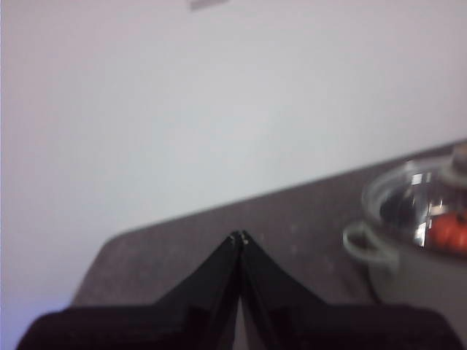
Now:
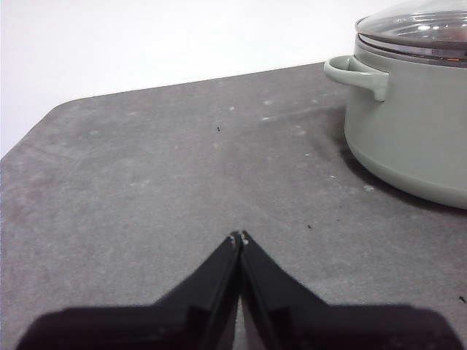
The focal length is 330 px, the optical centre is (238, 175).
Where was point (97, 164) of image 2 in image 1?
hidden
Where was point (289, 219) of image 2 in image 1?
out of view
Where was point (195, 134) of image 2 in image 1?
hidden
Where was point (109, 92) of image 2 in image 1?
[150, 223]
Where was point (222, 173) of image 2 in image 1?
hidden
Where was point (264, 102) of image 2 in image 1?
[290, 229]
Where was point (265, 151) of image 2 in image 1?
hidden
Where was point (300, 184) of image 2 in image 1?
hidden
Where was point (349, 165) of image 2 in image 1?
hidden
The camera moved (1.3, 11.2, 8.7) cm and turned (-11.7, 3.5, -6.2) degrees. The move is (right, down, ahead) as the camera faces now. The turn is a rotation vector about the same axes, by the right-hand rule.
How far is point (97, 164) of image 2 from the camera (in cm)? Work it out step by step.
In image 1: hidden, so can't triangulate
Estimated depth ≈ 47.8 cm
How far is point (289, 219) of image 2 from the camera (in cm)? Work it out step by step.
In image 1: out of view, so can't triangulate
Estimated depth ≈ 32.9 cm
